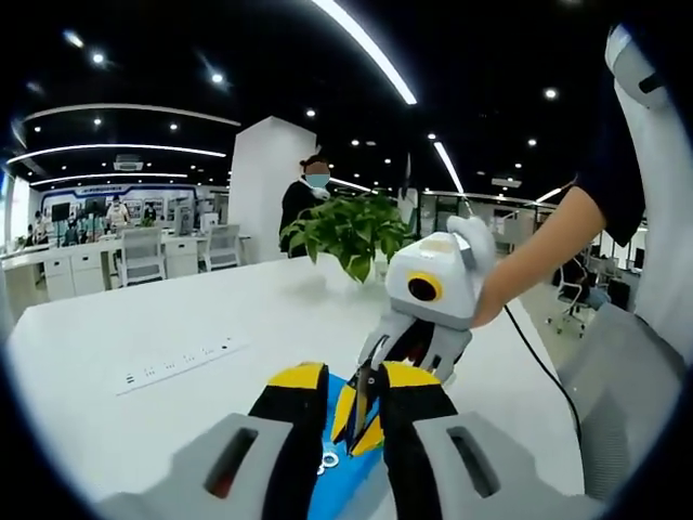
Question: Along the camera's depth axis, how much farther is the spot at pixel [309, 304] than the spot at pixel [425, 276]?
Answer: About 46.1 centimeters

Question: Between the potted plant at [352, 232] and the spot at pixel [363, 429], what's the distance?
Answer: About 55.4 centimeters

Question: what's the real distance the spot at pixel [532, 243] to the spot at pixel [256, 282]
Answer: About 81.2 centimeters

Question: What distance separates the spot at pixel [197, 242] from the camera?
Answer: About 221.0 centimeters

Question: the potted plant at [352, 232] vs the spot at pixel [374, 78], which is further away
Answer: The spot at pixel [374, 78]

Question: Tell me which of the spot at pixel [532, 243] and the spot at pixel [363, 429] is more distant from the lens.
Answer: The spot at pixel [532, 243]

